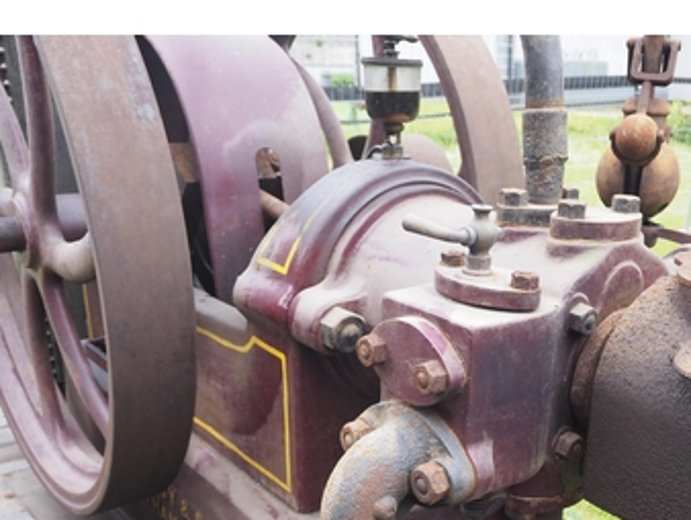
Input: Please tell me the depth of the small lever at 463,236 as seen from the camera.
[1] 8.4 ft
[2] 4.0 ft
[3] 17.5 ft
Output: 2
